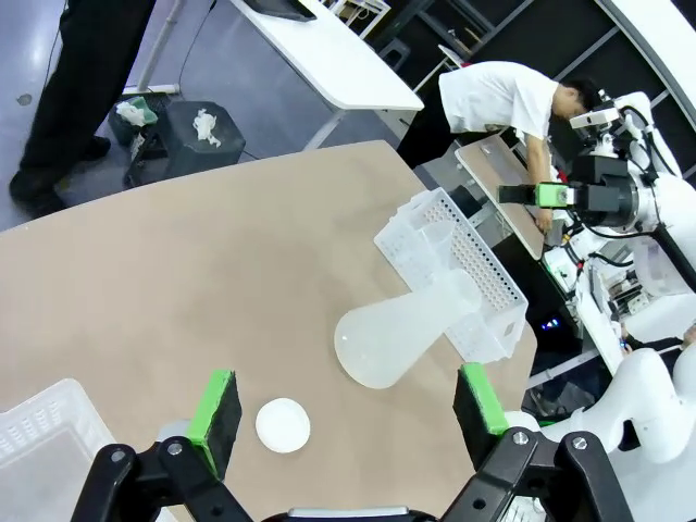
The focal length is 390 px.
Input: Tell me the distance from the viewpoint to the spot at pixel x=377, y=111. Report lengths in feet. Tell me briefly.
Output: It's about 11.1 feet away.
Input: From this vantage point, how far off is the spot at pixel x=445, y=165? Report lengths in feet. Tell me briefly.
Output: Roughly 11.8 feet from the viewpoint.
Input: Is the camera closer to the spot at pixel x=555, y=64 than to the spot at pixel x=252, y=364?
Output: No
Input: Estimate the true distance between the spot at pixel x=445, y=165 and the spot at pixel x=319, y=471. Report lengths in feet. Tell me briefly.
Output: Best guess: 11.8 feet.
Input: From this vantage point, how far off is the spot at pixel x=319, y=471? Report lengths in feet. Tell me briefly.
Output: Depth: 1.1 feet.
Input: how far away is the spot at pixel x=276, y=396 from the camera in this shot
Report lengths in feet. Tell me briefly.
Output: Approximately 1.2 feet.
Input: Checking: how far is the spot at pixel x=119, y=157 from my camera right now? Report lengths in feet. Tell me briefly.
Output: 4.5 feet.
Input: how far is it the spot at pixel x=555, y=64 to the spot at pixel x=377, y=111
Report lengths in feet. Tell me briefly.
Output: Somewhere around 6.5 feet.
